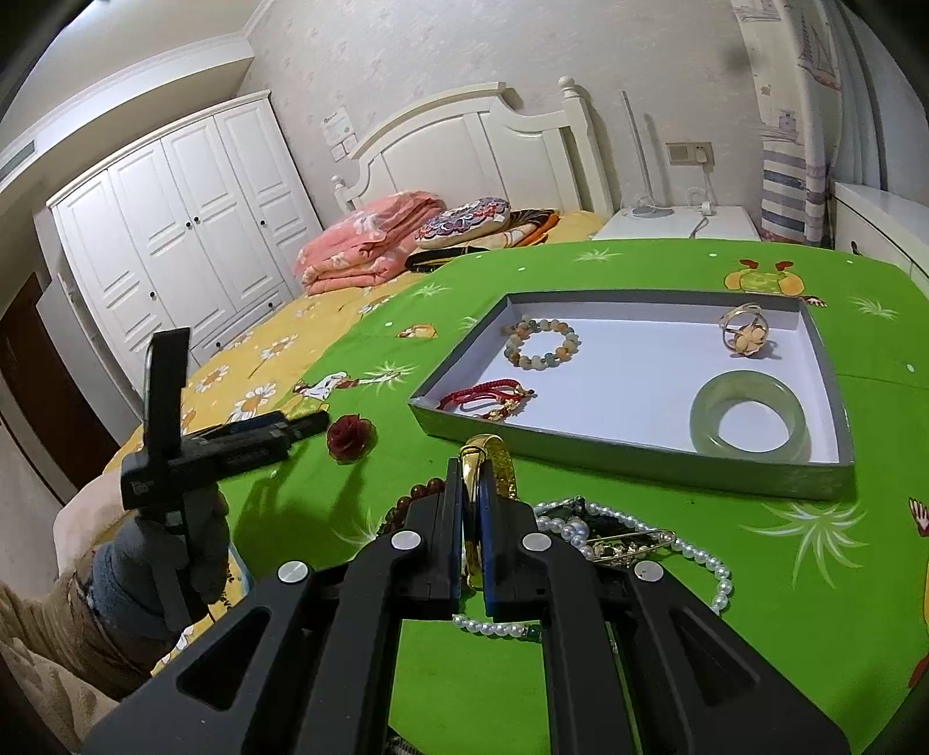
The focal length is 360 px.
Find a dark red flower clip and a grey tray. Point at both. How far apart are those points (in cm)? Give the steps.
Dark red flower clip: pixel (348, 438), depth ~ 28.4 cm
Grey tray: pixel (632, 453), depth ~ 17.0 cm
Offset across the image ~ 18.5 cm
Depth offset = 28.4 - 17.0 = 11.4 cm
Straight-line distance = sqrt(offset across the image**2 + depth offset**2) = sqrt(18.5**2 + 11.4**2) = 21.7 cm
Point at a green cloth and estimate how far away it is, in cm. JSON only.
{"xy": [580, 268], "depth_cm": 43.4}
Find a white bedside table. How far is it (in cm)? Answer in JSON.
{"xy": [679, 223], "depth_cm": 88.1}
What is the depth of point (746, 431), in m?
0.167
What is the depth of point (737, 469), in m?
0.136
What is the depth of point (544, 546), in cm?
7.8
